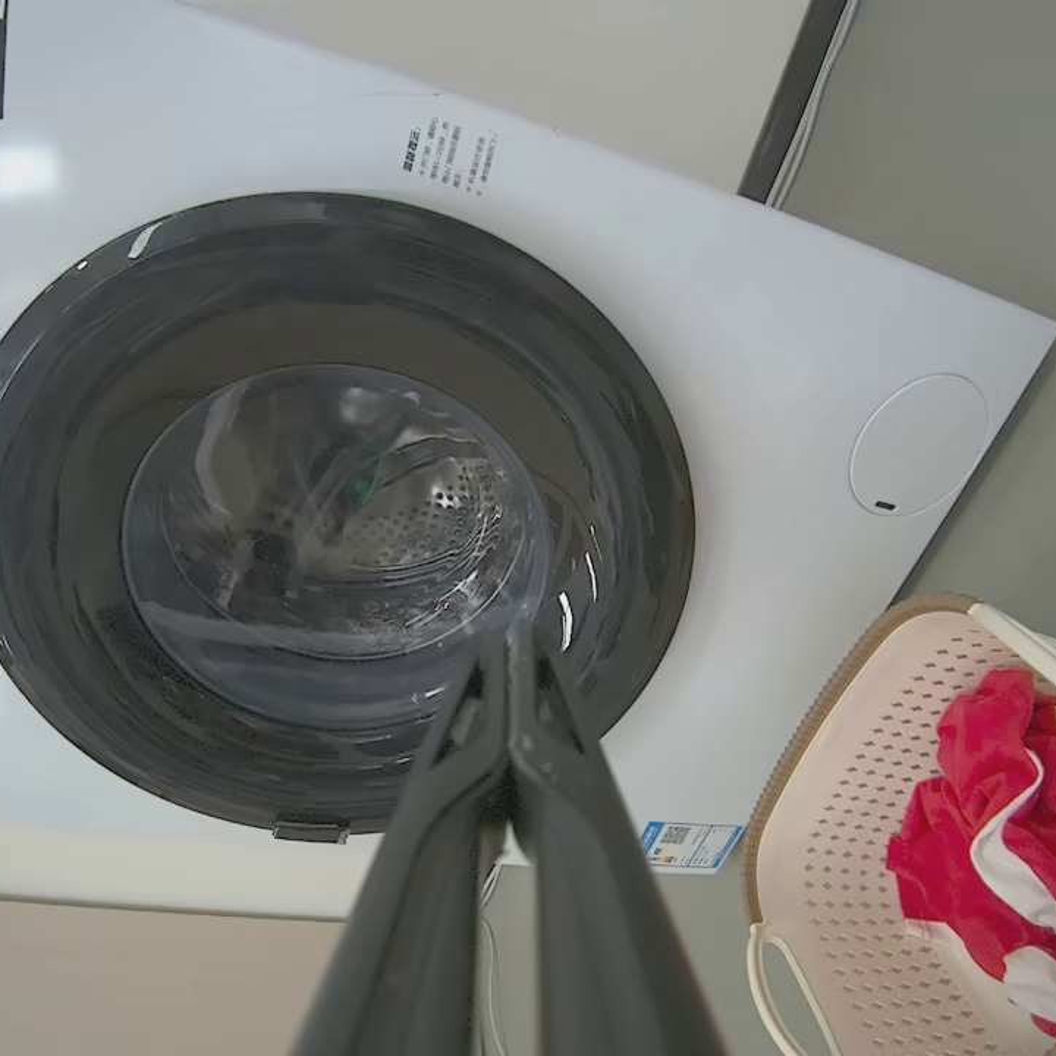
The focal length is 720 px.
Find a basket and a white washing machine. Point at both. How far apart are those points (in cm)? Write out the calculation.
Basket: pixel (904, 999), depth ~ 49.7 cm
White washing machine: pixel (285, 376), depth ~ 47.2 cm
Offset in the image plane ~ 60.0 cm
Depth offset = 49.7 - 47.2 = 2.5 cm
Distance = sqrt(offset in the image plane**2 + depth offset**2) = sqrt(60.0**2 + 2.5**2) = 60.1 cm
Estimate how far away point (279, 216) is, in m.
0.399
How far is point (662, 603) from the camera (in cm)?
54.5
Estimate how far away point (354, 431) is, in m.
0.518
